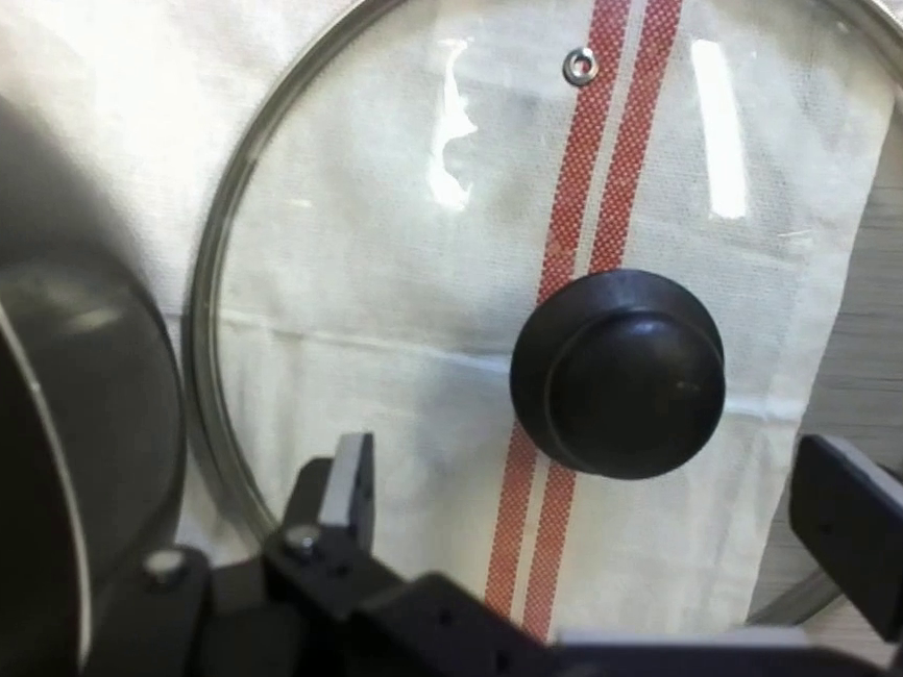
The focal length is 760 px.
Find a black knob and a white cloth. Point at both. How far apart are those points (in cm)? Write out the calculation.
Black knob: at (617, 383), depth: about 19.0 cm
White cloth: at (395, 209), depth: about 23.2 cm
Gap in the image plane: about 7.8 cm
Depth gap = 23.2 - 19.0 = 4.2 cm
Straight-line distance = sqrt(gap in the image plane^2 + depth gap^2) = sqrt(7.8^2 + 4.2^2) = 8.9 cm
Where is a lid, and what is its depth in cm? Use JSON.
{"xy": [613, 175], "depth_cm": 23.1}
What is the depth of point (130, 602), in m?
0.099
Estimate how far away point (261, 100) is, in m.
0.224
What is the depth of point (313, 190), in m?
0.231
